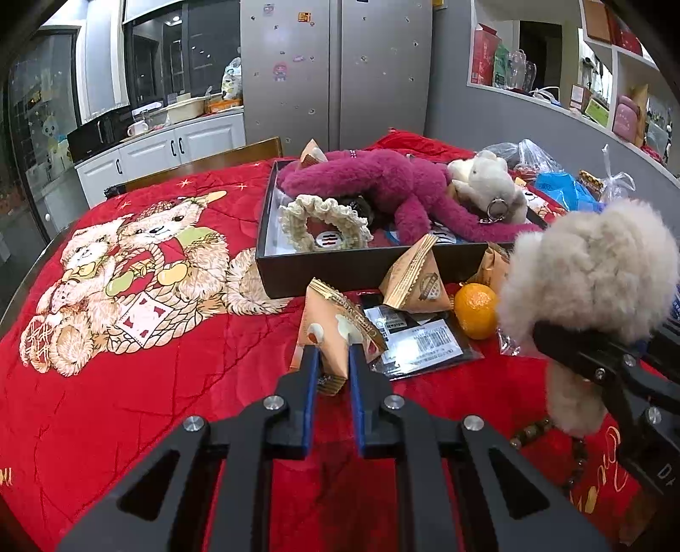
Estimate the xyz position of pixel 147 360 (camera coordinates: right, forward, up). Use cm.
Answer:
(-12.9, 14.2, -5.3)

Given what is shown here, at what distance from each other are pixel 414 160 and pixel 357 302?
0.516 feet

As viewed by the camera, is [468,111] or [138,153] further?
[138,153]

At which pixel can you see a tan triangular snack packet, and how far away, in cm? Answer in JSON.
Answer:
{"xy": [336, 323], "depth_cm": 12.5}

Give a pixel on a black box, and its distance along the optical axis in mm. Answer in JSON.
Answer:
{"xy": [272, 272], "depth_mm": 170}

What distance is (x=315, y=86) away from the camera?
893mm

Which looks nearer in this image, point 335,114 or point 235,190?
point 235,190

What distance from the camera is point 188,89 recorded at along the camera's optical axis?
1275 millimetres

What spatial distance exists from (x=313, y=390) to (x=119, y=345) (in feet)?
0.551

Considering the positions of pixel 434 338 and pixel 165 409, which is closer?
pixel 165 409

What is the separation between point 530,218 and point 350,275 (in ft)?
0.825

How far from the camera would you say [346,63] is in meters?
0.835

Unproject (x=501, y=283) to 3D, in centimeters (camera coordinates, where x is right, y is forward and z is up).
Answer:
(12.1, 16.1, 0.1)

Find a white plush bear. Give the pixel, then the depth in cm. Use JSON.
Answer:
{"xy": [489, 183], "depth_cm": 20.1}

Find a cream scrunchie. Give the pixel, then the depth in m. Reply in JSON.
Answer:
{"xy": [323, 212], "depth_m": 0.165}

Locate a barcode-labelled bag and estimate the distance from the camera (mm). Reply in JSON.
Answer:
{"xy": [421, 340], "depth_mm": 157}

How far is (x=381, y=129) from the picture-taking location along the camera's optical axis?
1.088 metres

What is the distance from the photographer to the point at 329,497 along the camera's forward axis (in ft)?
0.308

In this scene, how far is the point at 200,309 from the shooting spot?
0.176m

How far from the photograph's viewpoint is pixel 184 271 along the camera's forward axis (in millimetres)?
206

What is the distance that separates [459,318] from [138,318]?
0.786ft

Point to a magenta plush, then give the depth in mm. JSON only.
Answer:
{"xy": [383, 183], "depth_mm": 209}

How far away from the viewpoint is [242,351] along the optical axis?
0.154 metres
